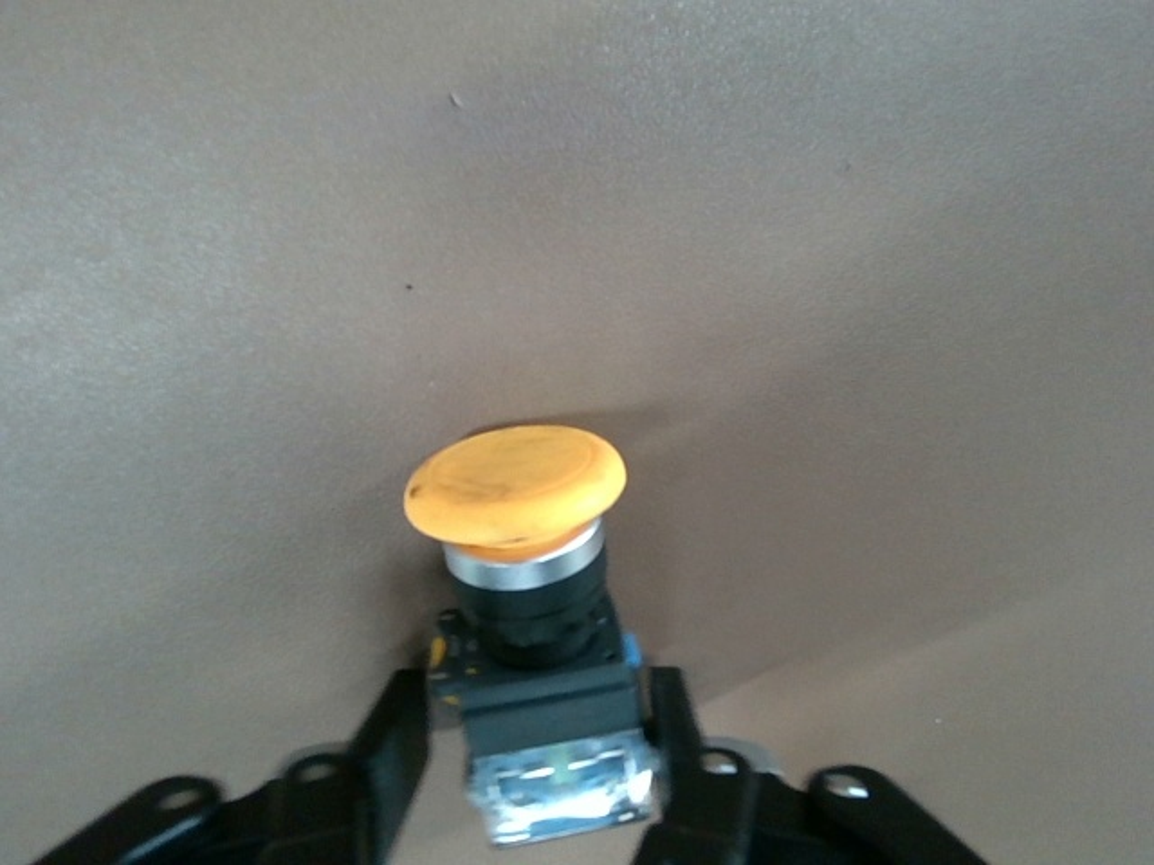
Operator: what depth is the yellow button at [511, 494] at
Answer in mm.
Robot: around 110 millimeters
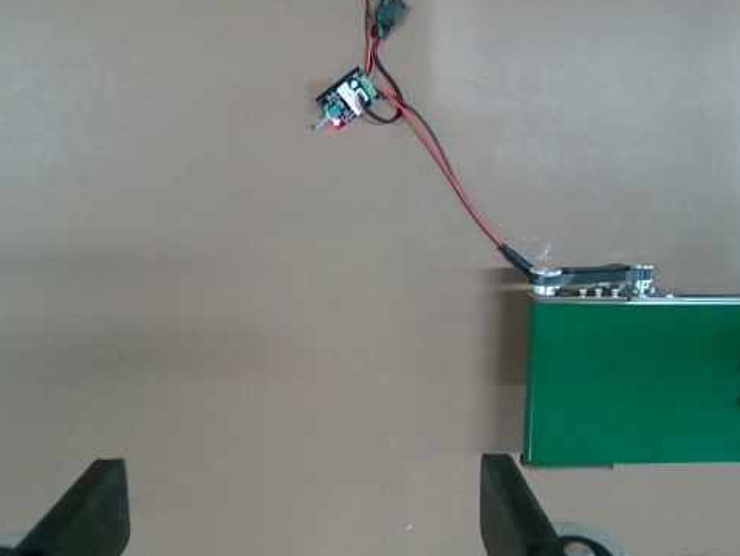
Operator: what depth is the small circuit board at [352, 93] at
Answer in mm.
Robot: around 540 millimeters
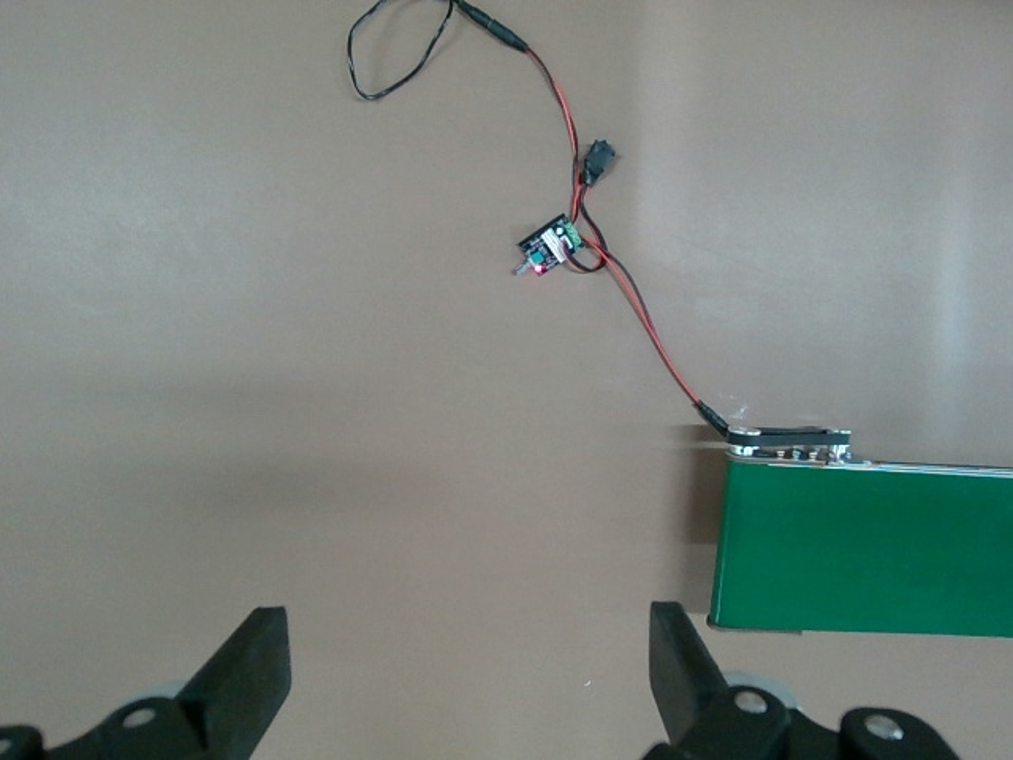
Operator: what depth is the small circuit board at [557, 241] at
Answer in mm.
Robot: around 544 millimeters
